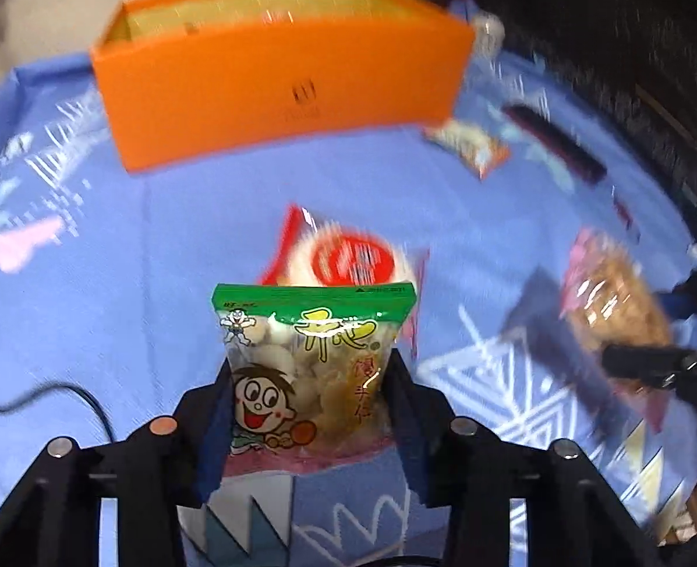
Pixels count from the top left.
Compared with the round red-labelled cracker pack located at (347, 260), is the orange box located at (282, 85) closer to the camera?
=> no
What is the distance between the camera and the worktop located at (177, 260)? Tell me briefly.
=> Somewhere near 21.9 centimeters.
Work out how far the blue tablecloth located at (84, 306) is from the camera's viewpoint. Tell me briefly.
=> 18.8 centimeters, roughly.
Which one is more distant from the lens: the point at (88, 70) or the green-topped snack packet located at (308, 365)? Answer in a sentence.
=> That's the point at (88, 70).
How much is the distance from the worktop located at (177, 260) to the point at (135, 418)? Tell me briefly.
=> Roughly 10.7 centimeters in a straight line.
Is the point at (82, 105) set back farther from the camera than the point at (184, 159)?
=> yes
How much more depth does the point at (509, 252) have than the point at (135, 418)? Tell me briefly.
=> Just about 10.6 centimeters.
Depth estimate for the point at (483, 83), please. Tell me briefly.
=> Approximately 44.7 centimeters.
